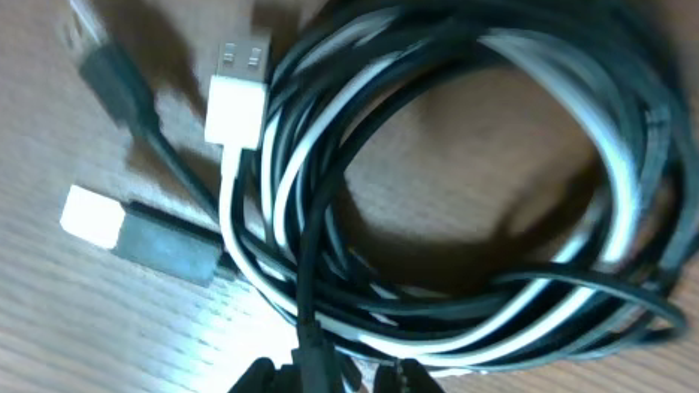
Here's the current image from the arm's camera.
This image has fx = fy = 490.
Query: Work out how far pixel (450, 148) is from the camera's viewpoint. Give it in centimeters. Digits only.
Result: 13.6
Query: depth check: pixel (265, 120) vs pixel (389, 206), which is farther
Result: pixel (389, 206)
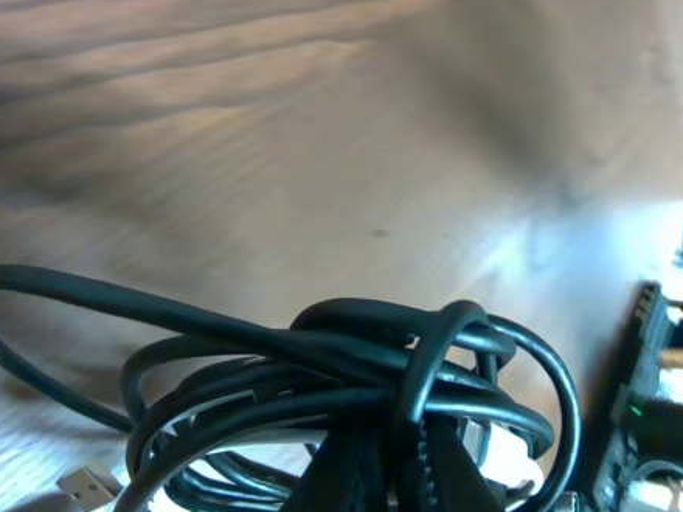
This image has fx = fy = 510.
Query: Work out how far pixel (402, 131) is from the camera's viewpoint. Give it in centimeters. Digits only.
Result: 31.1
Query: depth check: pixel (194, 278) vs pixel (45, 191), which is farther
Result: pixel (194, 278)
